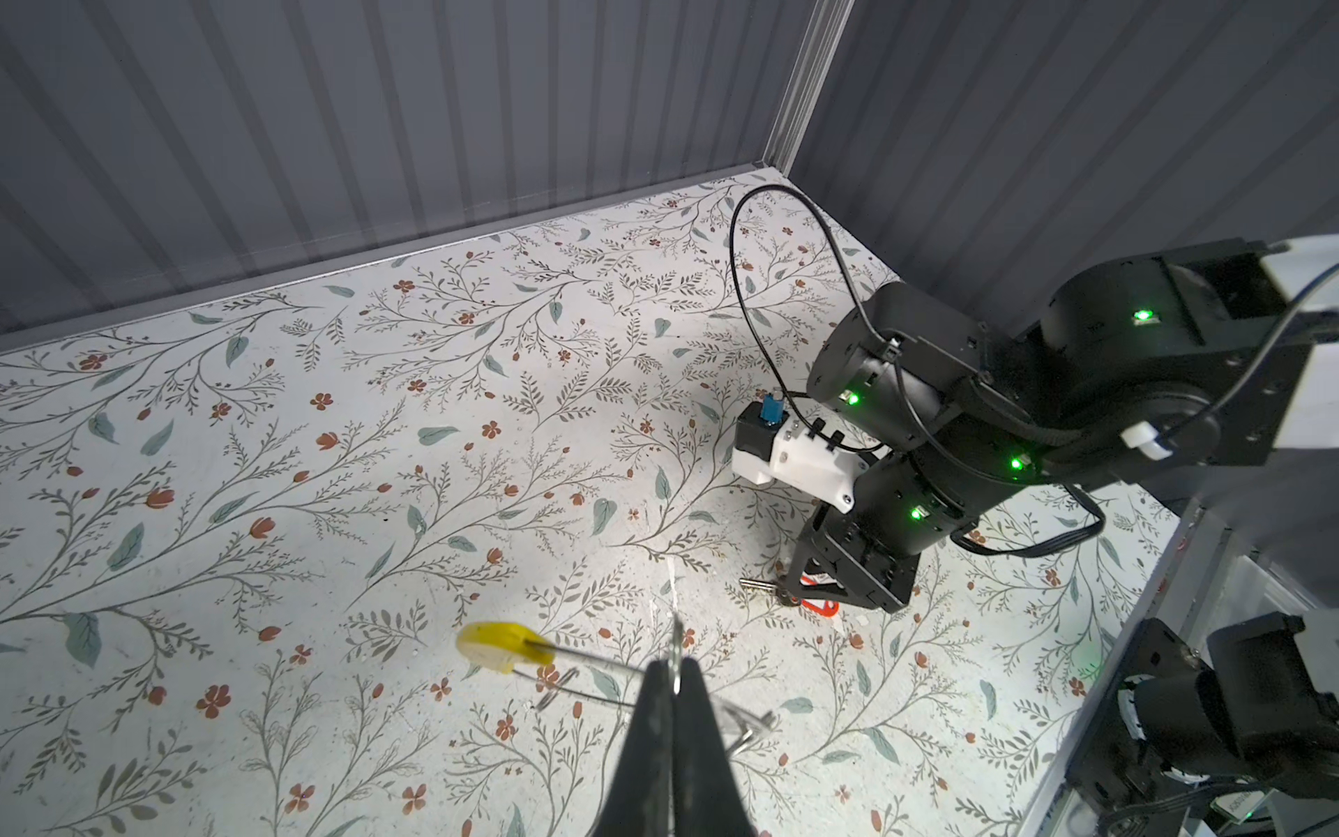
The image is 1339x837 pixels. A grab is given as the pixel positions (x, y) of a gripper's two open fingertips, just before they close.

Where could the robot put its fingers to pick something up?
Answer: [[519, 683], [531, 609]]

